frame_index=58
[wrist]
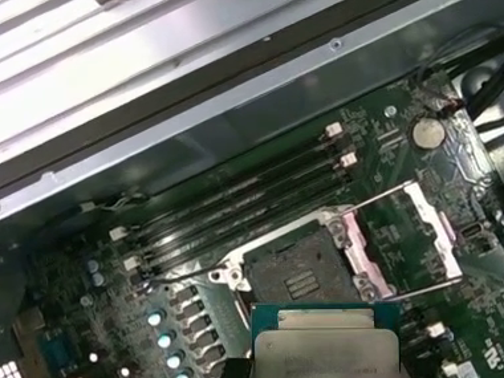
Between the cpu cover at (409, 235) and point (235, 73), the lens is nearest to point (235, 73).
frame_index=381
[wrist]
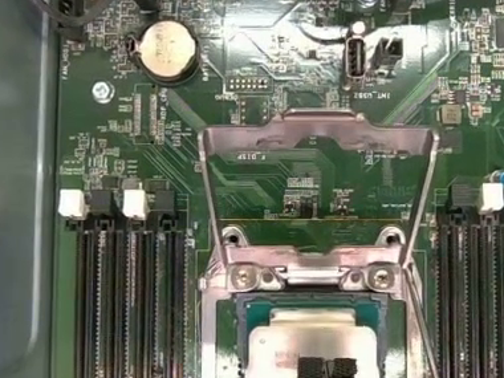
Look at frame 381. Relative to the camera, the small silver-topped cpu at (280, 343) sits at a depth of 17.1cm.
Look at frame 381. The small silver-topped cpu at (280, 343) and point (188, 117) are 8.3cm apart.
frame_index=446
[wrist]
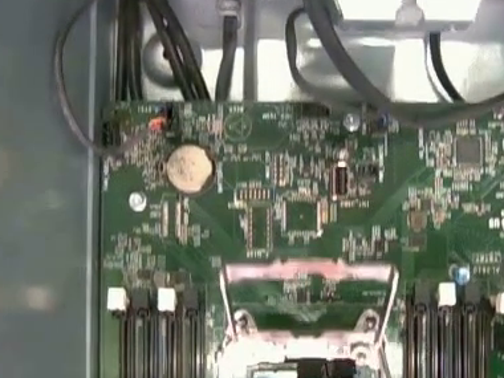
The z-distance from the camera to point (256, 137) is 23.3cm.
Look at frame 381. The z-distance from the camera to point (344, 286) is 17.6cm.
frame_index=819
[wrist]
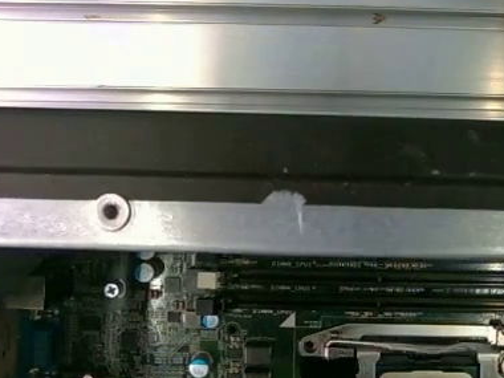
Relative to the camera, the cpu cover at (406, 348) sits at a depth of 21.0cm.
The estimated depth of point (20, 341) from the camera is 21.3cm.
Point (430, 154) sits 6.8cm from the camera.
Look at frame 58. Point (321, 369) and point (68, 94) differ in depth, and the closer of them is point (321, 369).
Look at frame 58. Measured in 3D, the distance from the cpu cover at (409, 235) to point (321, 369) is 19.0cm.
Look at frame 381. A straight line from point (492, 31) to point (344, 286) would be 10.6cm long.
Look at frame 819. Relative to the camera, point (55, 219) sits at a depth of 7.2cm.
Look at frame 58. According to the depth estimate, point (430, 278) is 32.3cm from the camera.
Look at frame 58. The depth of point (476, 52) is 34.1cm.
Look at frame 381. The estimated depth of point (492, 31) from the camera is 18.1cm.
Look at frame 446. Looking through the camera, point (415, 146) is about 22.7cm away.
